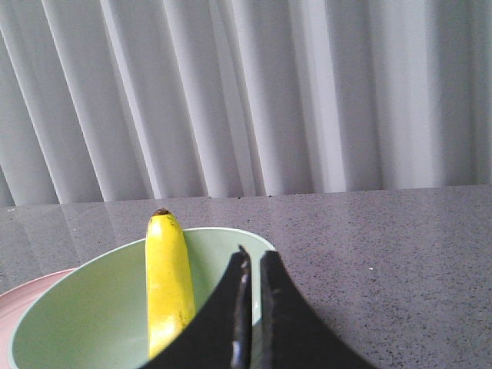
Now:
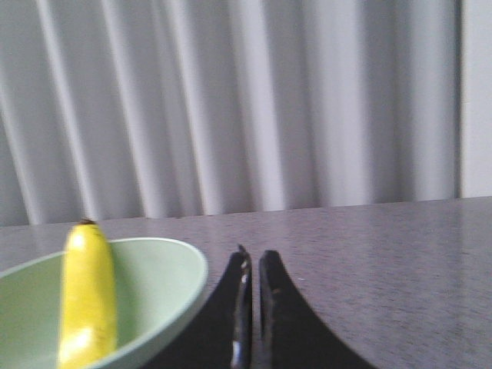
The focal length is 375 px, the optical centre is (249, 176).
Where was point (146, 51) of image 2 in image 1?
[206, 33]
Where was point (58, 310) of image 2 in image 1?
[141, 294]
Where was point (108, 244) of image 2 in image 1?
[182, 233]
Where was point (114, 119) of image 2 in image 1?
[176, 102]
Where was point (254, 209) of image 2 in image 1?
[314, 190]
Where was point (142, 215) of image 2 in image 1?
[204, 194]
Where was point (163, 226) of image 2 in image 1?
[225, 206]
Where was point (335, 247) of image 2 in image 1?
[405, 235]
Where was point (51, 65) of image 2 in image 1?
[116, 51]
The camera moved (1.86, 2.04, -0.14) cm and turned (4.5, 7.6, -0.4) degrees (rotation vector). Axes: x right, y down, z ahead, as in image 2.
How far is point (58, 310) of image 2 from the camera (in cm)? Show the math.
In image 1: (141, 294)
Lens distortion: small
With the camera's turn undone = (141, 294) rotated by (-4.5, -7.6, 0.4) degrees = (79, 333)
Parallax in y = 333 - 310 = 23 px
Pixels from centre = 333 - 176 = 157 px
Depth = (focal length · move down - pixels from centre · move ahead) / parallax = (375 · 2.04 - 157 · (-0.14)) / 23 = (765 - (-21.98)) / 23 = 786.98 / 23 = 34.2 cm
